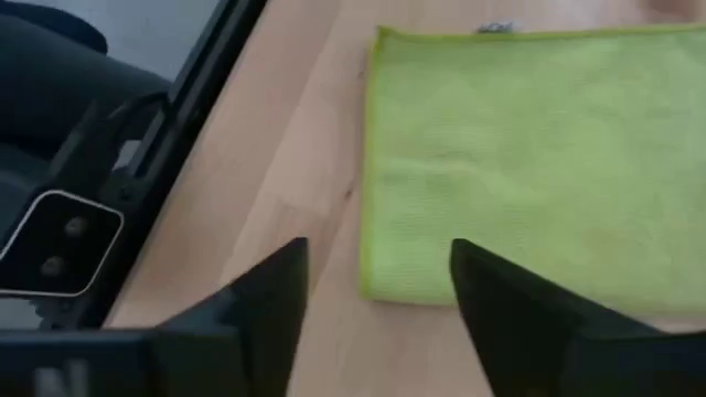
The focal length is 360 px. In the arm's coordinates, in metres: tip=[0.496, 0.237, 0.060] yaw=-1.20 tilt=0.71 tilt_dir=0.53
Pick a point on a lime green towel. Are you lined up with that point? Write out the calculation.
Lime green towel: at (535, 133)
Spot straight below the gripper: (392, 283)
Gap right in the image ~ 0.072 m
Gap up in the image ~ 0.071 m
Image right, in the arm's axes = (cos(yaw), sin(yaw)) = (cos(-1.20), sin(-1.20)) = (0.362, -0.932)
Image up, in the arm's axes = (-sin(yaw), cos(yaw)) = (0.932, 0.362)
Move = gap right * image right + gap up * image up = 0.072 * (0.362, -0.932) + 0.071 * (0.932, 0.362) = (0.092, -0.041) m
New position = tip + move = (0.496, 0.237) + (0.092, -0.041) = (0.588, 0.196) m
Length of the move = sqrt(0.092**2 + (-0.041)**2) = 0.101 m
Lined up (within 0.02 m)? 0.101 >= 0.02, so no
